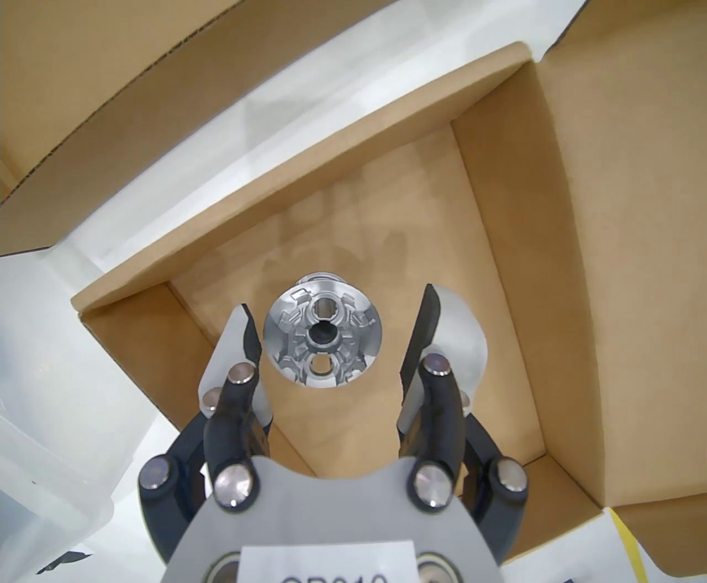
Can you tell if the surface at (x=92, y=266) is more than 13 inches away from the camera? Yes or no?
No.
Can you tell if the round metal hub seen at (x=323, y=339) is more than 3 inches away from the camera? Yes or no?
Yes.
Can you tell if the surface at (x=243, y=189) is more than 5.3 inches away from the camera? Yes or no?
No.
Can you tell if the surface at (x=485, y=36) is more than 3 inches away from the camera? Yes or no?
Yes.
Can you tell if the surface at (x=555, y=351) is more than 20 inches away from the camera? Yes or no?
No.
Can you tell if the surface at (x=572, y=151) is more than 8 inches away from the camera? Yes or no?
No.
